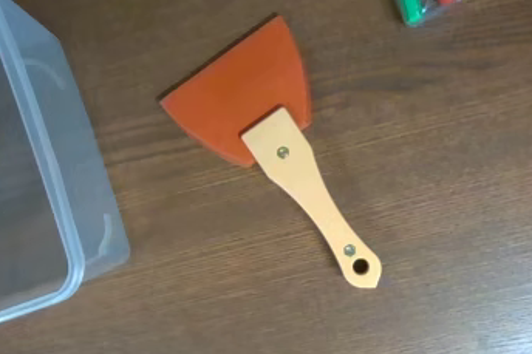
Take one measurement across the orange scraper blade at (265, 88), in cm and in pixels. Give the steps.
True size ~ 8.5 cm
Edges: (197, 138), (302, 62)
Size in pixels = sqrt((302 - 197)**2 + (138 - 62)**2) = 130 px
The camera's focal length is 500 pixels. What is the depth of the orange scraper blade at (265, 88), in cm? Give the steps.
Distance = focal length * true size / size in pixels = 500 * 8.5 / 130 = 32.7 cm
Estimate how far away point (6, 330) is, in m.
0.358
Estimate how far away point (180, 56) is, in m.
0.338
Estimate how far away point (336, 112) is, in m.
0.335
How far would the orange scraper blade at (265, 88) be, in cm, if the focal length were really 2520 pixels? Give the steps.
Distance = focal length * true size / size in pixels = 2520 * 8.5 / 130 = 164.8 cm
